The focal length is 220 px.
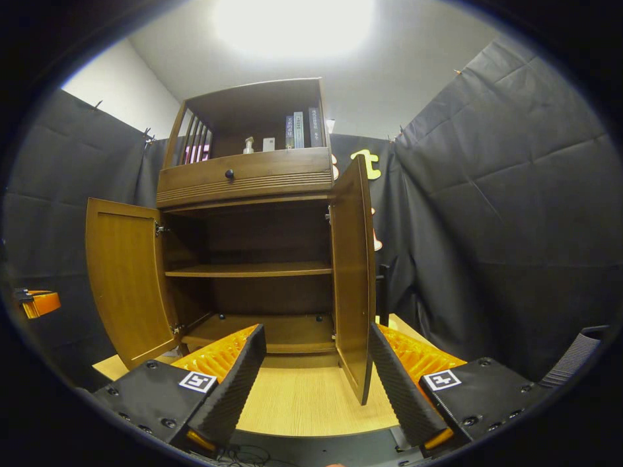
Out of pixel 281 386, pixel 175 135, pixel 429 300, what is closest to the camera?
pixel 281 386

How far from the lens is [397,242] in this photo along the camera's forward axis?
1.343 m

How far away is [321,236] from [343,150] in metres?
0.924

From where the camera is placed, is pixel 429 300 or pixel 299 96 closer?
pixel 299 96

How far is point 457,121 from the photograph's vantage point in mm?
684

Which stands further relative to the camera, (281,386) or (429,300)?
(429,300)

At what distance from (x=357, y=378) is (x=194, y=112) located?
1182 mm

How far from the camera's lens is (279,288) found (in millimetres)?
895

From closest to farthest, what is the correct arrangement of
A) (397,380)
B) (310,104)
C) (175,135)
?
1. (397,380)
2. (175,135)
3. (310,104)

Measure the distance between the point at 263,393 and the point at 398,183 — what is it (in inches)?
60.08

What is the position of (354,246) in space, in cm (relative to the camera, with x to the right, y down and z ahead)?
(6.9, 2.4, 33.8)

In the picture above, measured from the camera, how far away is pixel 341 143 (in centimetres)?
148.4

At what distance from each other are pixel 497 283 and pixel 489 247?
0.162 meters

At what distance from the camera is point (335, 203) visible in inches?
18.45

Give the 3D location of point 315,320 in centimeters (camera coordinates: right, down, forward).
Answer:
(1.5, 40.3, 80.8)

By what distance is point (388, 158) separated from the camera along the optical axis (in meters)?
1.483

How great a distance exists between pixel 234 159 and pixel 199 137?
1.551 feet

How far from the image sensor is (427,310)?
3.344 ft

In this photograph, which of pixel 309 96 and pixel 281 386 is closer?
pixel 281 386

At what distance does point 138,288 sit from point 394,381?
2.154 feet

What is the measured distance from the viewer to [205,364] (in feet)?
0.259

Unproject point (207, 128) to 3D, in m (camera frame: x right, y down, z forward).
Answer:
(-0.523, -0.600, 0.857)

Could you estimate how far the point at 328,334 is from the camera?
2.139ft
